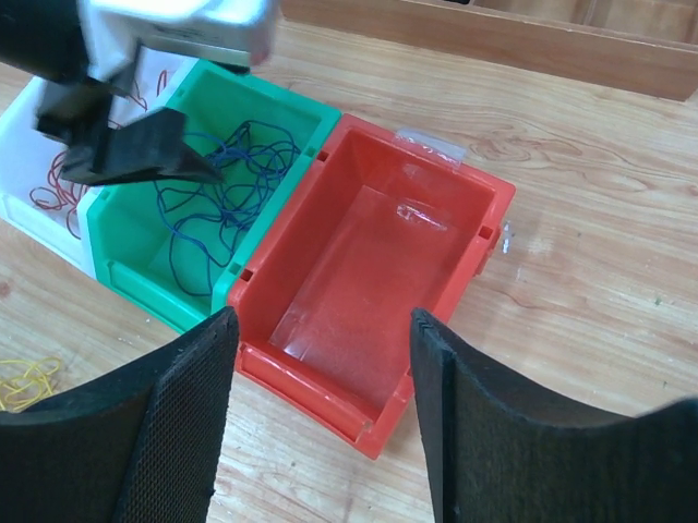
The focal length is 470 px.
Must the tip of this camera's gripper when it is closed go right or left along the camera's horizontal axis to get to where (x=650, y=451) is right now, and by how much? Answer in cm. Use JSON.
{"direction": "right", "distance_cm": 3.2}

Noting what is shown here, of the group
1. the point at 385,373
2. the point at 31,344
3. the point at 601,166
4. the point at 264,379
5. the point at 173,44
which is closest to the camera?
the point at 173,44

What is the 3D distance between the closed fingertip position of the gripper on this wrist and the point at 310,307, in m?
0.202

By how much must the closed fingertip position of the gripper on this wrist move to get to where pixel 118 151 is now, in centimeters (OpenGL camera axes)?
(-9.2, 6.6, -5.2)

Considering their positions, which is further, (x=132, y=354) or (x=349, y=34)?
(x=349, y=34)

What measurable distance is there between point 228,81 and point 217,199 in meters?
0.099

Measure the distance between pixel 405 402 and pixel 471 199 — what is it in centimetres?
13.3

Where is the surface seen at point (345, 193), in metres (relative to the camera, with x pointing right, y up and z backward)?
(-0.003, 0.050, -0.344)

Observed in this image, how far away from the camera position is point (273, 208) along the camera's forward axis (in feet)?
0.958

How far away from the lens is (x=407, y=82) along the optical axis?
398 mm

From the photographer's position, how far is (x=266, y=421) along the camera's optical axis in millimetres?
331

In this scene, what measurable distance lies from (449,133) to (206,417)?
0.324 meters

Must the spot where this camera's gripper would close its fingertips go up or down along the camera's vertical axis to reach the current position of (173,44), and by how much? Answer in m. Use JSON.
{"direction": "up", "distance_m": 0.097}

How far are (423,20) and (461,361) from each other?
1.171 ft

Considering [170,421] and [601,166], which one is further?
[601,166]

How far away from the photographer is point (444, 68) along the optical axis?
397 mm

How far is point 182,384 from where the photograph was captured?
0.093m

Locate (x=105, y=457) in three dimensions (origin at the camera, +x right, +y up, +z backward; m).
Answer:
(-0.033, -0.026, -0.063)

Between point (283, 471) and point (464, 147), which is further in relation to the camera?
point (464, 147)

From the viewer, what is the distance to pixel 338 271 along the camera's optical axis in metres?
0.354

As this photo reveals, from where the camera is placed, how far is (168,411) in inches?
3.37

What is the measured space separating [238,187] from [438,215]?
165 mm

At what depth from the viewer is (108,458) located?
6.4cm

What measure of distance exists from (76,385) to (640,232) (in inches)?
17.14

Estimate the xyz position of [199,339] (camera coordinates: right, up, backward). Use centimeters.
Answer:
(-3.5, -1.8, -11.0)

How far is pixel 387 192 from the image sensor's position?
35.9cm

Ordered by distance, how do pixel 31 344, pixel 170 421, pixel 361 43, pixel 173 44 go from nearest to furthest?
1. pixel 170 421
2. pixel 173 44
3. pixel 31 344
4. pixel 361 43
